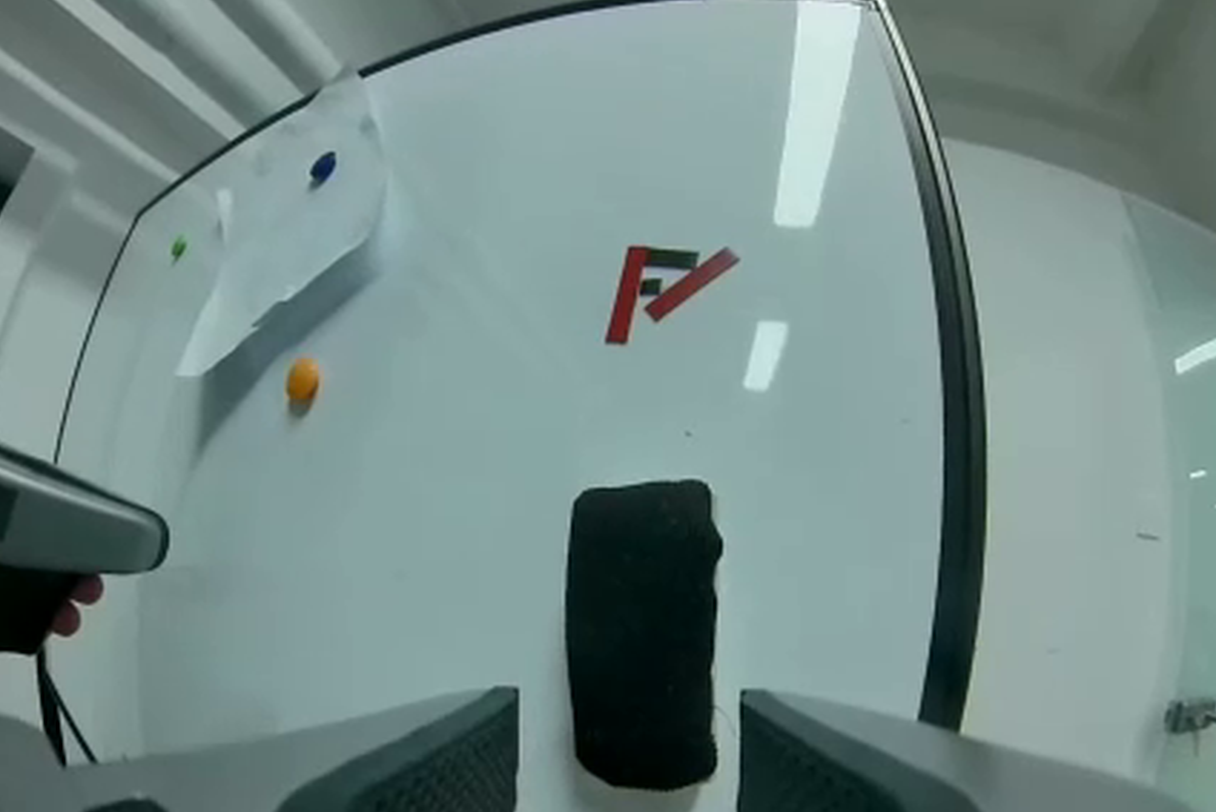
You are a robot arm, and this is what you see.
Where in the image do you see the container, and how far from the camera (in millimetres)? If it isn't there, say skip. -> skip
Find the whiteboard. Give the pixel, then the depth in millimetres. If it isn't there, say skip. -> column 451, row 380, 222 mm
